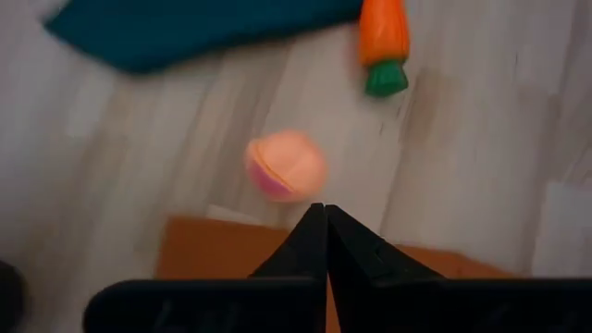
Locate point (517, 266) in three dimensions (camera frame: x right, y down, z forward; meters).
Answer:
(0.193, 0.086, 0.260)

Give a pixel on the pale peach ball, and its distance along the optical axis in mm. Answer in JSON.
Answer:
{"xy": [285, 165], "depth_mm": 201}

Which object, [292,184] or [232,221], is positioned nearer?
[292,184]

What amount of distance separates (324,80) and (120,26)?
164 mm

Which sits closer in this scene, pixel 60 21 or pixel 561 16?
pixel 60 21

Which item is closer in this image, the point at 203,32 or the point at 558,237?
the point at 203,32

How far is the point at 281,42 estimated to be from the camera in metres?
0.253

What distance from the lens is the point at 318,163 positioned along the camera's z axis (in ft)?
0.708

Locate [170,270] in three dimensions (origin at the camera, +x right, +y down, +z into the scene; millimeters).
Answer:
(-93, 74, 219)

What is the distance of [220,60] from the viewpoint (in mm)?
245

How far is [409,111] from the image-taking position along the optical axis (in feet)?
0.860

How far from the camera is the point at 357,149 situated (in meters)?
0.252

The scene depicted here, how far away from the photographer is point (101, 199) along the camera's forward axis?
0.728ft

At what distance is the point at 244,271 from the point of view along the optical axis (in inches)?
8.88

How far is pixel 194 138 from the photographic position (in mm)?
236

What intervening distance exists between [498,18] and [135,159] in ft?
1.149

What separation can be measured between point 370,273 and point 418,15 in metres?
0.285

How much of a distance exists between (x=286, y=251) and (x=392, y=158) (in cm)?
20.5
